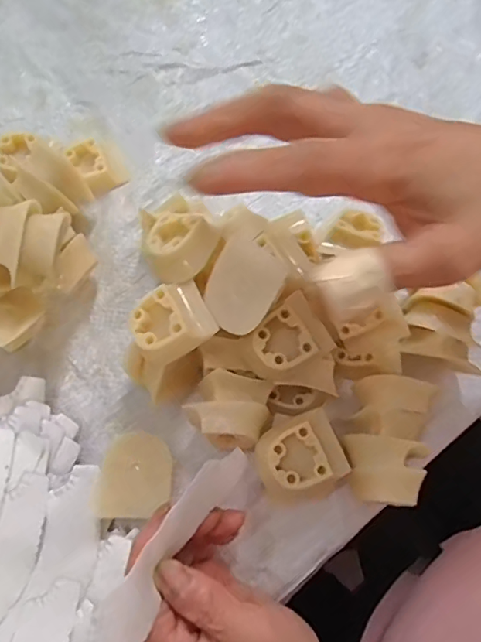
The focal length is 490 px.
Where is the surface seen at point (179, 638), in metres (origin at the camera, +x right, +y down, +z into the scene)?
(-0.026, 0.138, 0.212)

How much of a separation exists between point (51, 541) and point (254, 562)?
11.5cm

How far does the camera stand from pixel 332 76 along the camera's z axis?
381 millimetres

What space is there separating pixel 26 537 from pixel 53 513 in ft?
0.055

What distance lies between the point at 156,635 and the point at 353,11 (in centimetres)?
45.0

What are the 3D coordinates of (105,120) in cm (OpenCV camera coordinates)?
(-10.0, -14.8, 36.1)

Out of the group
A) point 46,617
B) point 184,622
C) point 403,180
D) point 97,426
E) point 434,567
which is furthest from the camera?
point 434,567

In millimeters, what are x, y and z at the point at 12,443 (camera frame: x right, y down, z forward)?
(-124, 67, 267)

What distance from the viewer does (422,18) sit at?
39.4 cm

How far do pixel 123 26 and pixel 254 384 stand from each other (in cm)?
29.8

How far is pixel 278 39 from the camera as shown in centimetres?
39.0

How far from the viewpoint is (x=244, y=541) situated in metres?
0.288

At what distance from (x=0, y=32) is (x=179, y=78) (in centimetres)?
14.9

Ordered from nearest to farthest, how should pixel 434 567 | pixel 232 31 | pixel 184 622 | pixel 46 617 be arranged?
pixel 184 622, pixel 46 617, pixel 434 567, pixel 232 31

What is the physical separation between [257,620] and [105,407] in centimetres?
15.1

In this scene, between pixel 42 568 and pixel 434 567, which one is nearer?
pixel 42 568

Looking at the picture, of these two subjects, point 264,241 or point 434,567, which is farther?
point 434,567

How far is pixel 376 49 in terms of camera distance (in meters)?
0.388

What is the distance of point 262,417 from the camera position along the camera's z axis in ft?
0.894

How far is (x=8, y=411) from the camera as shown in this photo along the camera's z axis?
27.6 cm

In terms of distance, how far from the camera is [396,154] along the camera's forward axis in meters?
0.173

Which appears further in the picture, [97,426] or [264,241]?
[97,426]

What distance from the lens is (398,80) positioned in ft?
1.251
